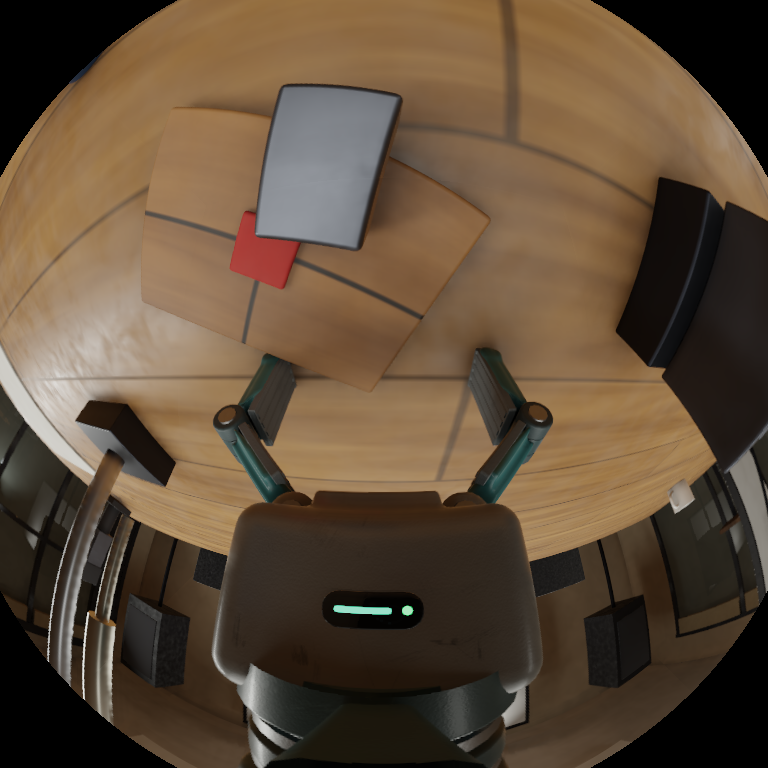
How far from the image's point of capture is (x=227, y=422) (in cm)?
8.9

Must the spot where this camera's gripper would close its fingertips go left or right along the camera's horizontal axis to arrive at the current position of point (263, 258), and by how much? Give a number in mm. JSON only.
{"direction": "left", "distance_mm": 44}

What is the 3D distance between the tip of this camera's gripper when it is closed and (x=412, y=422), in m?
0.049

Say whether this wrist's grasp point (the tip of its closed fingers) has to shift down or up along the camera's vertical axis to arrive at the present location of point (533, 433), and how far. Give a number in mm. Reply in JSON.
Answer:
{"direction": "down", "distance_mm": 28}

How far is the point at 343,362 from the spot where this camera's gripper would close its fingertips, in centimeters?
2.3

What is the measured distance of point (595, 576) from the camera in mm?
2371

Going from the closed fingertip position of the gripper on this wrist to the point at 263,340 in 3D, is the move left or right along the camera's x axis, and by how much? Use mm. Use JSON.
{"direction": "left", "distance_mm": 55}

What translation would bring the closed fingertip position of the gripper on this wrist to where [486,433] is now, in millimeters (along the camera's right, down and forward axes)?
(74, 45, 39)

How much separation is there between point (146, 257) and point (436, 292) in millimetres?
137

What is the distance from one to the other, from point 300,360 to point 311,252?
0.172 feet

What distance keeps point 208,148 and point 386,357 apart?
0.120 m

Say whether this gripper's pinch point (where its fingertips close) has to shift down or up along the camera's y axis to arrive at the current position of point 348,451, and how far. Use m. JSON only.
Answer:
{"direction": "down", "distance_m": 0.060}

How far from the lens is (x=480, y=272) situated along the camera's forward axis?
100 millimetres

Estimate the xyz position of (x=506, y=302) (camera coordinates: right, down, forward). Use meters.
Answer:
(0.057, -0.038, 0.109)

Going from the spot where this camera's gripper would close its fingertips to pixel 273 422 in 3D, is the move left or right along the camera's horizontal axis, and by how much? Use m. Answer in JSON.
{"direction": "left", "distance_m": 0.049}

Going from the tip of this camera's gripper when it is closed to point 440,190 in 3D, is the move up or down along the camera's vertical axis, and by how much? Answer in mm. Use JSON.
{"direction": "up", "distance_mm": 56}

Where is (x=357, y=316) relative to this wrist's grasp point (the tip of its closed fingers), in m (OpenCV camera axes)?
(-0.010, -0.018, -0.031)

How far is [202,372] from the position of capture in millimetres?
139

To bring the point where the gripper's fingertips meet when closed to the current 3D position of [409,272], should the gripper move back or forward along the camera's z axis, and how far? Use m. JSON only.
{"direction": "back", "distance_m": 0.044}

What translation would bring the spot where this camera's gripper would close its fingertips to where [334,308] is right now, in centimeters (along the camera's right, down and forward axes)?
(-1.9, -2.1, -3.3)
